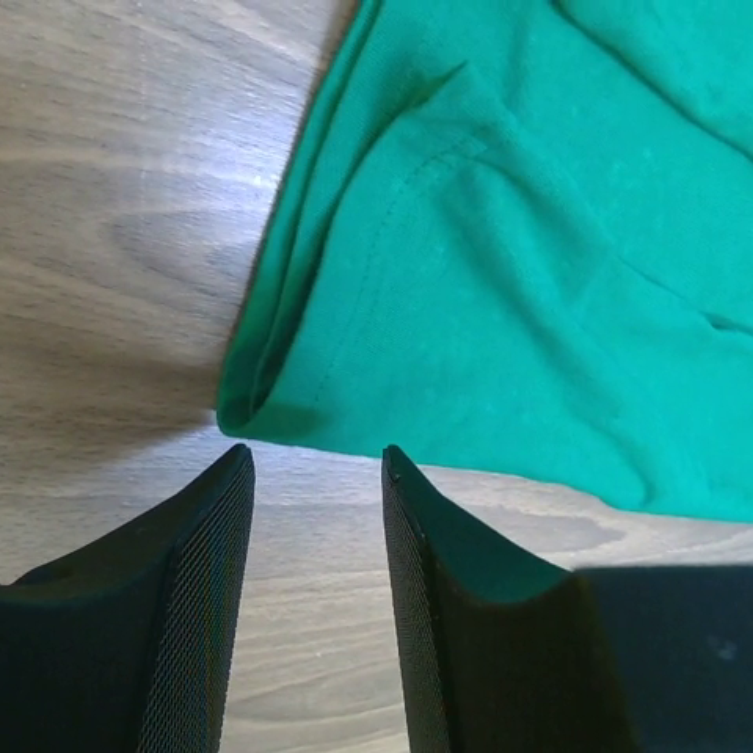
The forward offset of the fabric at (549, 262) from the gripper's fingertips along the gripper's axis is 62 mm.
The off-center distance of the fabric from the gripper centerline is 69 mm to the right.
